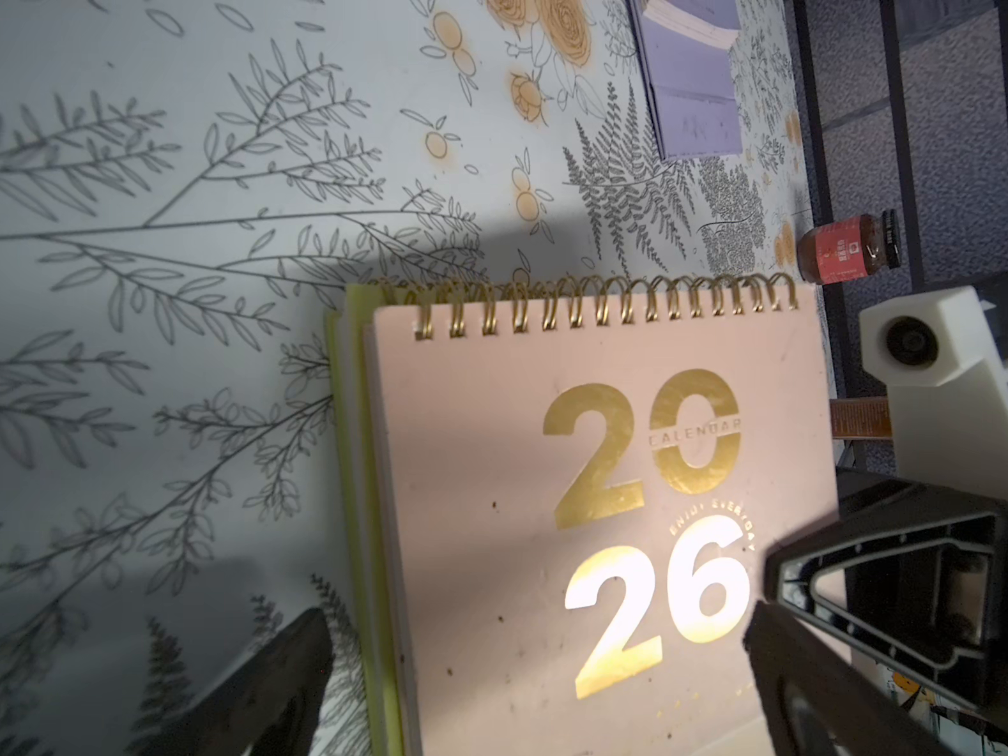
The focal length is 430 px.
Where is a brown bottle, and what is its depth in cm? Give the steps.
Position in the image: (847, 248)
Edges: (842, 220), (856, 278)
Span in pixels = √((856 - 842)² + (278 - 220)²) = 60 px
Actual span ≈ 6.0 cm
Distance from the camera = focal length · actual span / span in pixels = 430 · 6.0 / 60 = 43.0 cm
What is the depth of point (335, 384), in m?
0.12
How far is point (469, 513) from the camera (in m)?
0.10
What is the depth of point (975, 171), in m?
0.50
